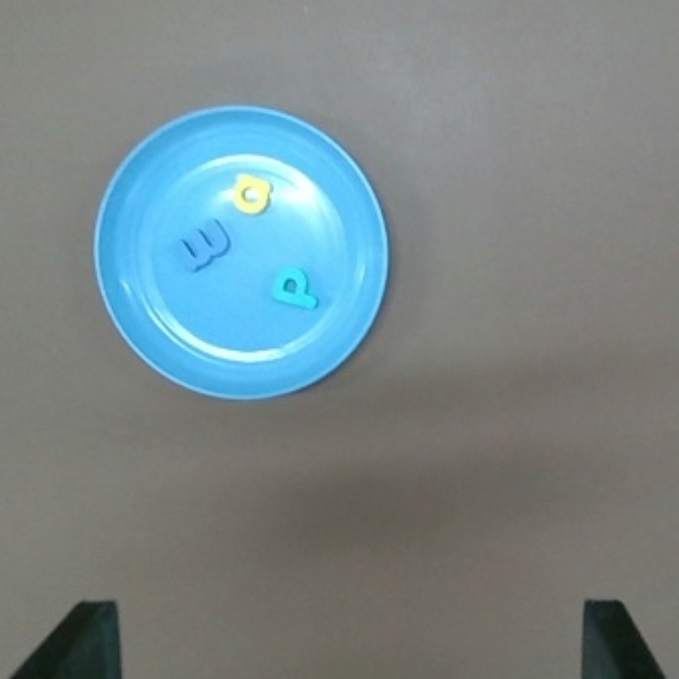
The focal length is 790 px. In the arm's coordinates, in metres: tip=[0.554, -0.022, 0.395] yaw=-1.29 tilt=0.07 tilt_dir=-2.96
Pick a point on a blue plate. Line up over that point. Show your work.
Blue plate: pixel (242, 240)
Going straight down, the gripper lands at: (393, 319)
Error right in the image ≈ -0.104 m
Error up in the image ≈ 0.059 m
Image right, in the arm's axes = (cos(yaw), sin(yaw)) = (cos(-1.29), sin(-1.29)) = (0.277, -0.961)
Image up, in the arm's axes = (-sin(yaw), cos(yaw)) = (0.961, 0.277)
Move = error right × image right + error up × image up = -0.104 × (0.277, -0.961) + 0.059 × (0.961, 0.277) = (0.028, 0.116) m
Goal = tip + move = (0.554, -0.022) + (0.028, 0.116) = (0.582, 0.094) m
Distance to move = √(0.028² + 0.116²) = 0.119 m
Already lined up (within 0.02 m)? 0.119 ≥ 0.02, so no
